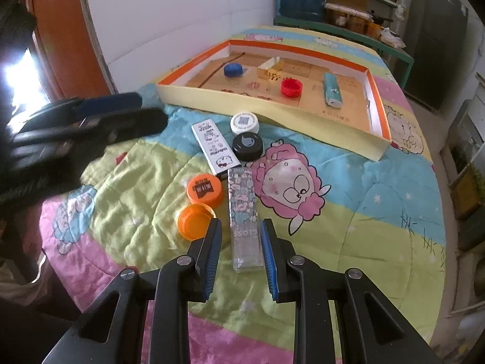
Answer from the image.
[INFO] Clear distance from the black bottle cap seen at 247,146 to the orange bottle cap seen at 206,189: 0.033 meters
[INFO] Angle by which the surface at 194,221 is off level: 12 degrees
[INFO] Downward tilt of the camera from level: 57 degrees
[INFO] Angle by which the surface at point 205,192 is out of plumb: 88 degrees
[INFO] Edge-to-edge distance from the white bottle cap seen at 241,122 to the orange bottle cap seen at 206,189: 0.058 meters
